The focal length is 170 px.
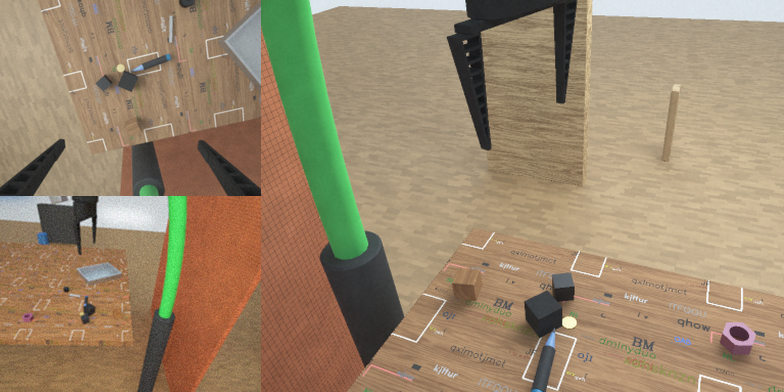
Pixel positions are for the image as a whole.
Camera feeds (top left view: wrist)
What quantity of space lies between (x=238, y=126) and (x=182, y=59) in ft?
2.606

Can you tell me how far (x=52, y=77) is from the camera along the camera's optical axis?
1.053 meters

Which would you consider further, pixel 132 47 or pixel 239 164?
pixel 239 164

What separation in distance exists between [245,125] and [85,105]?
93.6cm

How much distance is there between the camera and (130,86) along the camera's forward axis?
1.219ft

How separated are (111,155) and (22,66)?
812 millimetres

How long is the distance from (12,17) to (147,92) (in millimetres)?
998

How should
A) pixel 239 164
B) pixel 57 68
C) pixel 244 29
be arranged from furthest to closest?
pixel 57 68, pixel 239 164, pixel 244 29

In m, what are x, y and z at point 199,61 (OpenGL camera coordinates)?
(0.158, 0.084, -0.391)

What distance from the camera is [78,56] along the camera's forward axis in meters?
0.387

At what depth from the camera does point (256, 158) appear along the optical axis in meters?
0.707

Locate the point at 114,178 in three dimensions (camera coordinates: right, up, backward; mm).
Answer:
(-121, -596, -1263)

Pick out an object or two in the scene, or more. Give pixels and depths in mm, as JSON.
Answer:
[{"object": "marker", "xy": [153, 63], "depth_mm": 376}, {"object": "gear", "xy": [186, 0], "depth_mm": 339}, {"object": "cube", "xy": [132, 127], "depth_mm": 403}, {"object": "block", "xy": [128, 81], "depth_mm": 369}, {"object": "coin", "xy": [120, 68], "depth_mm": 392}]

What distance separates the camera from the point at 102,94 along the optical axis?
0.411 metres

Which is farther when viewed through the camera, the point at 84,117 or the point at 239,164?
the point at 239,164

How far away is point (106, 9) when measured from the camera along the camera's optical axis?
36.0 centimetres

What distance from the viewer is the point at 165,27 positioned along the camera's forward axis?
37.0 centimetres

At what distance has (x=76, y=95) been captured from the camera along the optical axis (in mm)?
412
